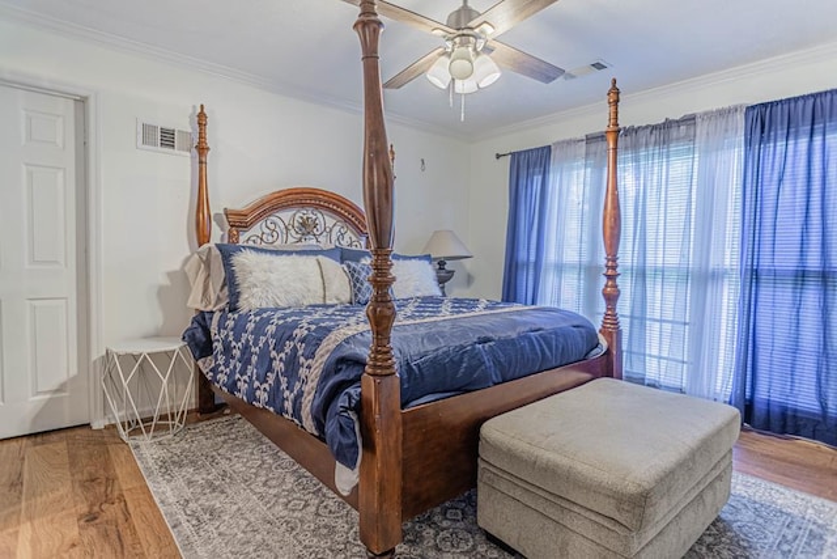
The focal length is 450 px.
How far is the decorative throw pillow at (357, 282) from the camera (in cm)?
313.7
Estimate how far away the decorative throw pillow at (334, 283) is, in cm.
305.5
